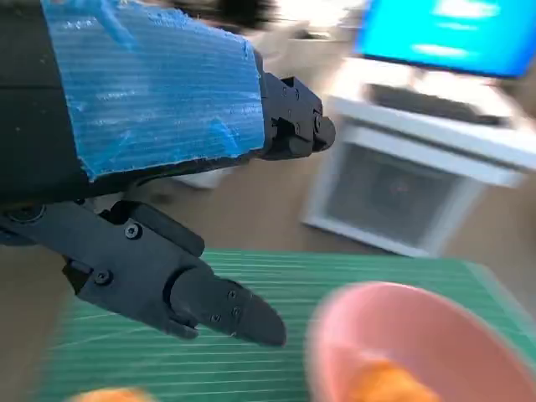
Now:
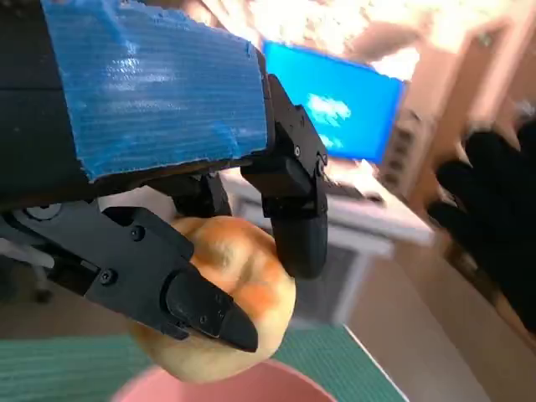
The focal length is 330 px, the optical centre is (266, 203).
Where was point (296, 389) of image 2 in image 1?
[450, 320]
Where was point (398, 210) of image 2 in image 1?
[529, 135]
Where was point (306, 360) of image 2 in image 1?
[434, 287]
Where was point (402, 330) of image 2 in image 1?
[494, 257]
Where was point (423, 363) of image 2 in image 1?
[513, 291]
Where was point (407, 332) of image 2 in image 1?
[499, 259]
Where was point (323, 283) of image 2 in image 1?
[422, 205]
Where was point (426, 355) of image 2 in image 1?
[518, 285]
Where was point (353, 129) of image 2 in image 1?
[491, 34]
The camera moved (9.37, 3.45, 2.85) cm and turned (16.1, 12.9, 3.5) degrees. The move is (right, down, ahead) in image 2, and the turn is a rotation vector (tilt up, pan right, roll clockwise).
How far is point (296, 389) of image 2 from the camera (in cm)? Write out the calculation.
Match in image 1: (450, 320)
Lens distortion: small
Without the rotation = (450, 320) rotated by (-16.1, -12.9, -3.5) degrees = (390, 409)
Disparity in x = 390 - 296 = 94 px
Pixels from centre = 390 - 266 = 124 px
Depth = (focal length × move right - pixels from centre × move ahead) / disparity = (330 × 9.37 - 124 × 2.85) / 94 = (3092.1 - 353.4) / 94 = 2738.7 / 94 = 29.1 cm
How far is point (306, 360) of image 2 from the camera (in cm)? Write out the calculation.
Match in image 1: (434, 287)
Lens distortion: small
Without the rotation = (434, 287) rotated by (-16.1, -12.9, -3.5) degrees = (369, 374)
Disparity in x = 369 - 306 = 63 px
Pixels from centre = 369 - 266 = 103 px
Depth = (focal length × move right - pixels from centre × move ahead) / disparity = (330 × 9.37 - 103 × 2.85) / 63 = (3092.1 - 293.55) / 63 = 2798.55 / 63 = 44.4 cm
